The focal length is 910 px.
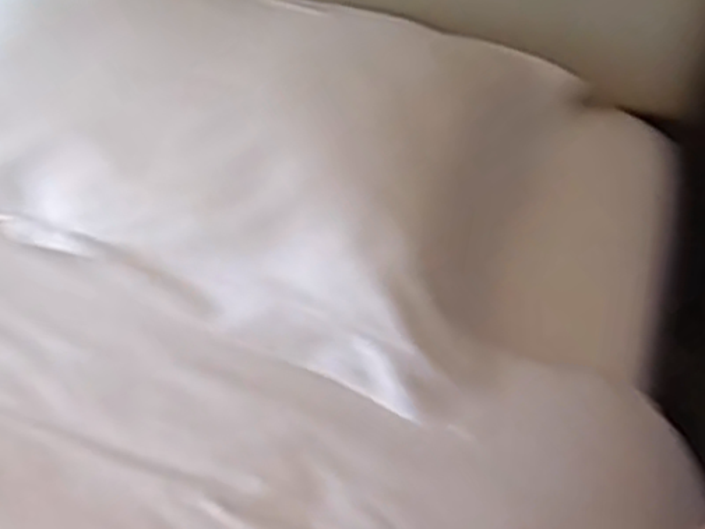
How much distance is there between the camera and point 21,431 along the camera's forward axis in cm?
84.2

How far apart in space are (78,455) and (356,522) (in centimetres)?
26.0

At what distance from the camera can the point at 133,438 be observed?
0.844 metres

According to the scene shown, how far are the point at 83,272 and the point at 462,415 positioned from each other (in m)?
0.408

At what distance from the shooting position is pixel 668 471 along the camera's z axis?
2.986 feet

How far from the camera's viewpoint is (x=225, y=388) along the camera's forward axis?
86.6cm

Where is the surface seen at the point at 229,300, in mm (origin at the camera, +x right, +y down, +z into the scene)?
(-123, 35, 901)

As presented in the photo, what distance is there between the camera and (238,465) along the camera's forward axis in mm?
827

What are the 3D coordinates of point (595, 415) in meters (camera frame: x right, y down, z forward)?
(0.229, 0.141, 0.892)

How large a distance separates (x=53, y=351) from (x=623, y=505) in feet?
1.827

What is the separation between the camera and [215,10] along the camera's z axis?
0.977 metres

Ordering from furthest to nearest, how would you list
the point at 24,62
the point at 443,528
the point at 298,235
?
the point at 24,62 → the point at 298,235 → the point at 443,528

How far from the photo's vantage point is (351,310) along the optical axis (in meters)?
0.868

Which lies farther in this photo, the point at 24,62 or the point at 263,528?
the point at 24,62

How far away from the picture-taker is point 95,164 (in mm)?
954

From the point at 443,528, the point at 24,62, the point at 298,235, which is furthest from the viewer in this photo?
the point at 24,62

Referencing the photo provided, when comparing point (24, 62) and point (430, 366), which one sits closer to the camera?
point (430, 366)

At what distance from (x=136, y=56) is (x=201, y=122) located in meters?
0.118

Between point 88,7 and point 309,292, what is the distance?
0.426m

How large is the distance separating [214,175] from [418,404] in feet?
0.989

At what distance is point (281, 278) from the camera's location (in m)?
0.888

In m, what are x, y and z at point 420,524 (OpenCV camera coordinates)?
(0.056, 0.219, 0.797)

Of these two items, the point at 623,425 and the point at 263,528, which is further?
the point at 623,425
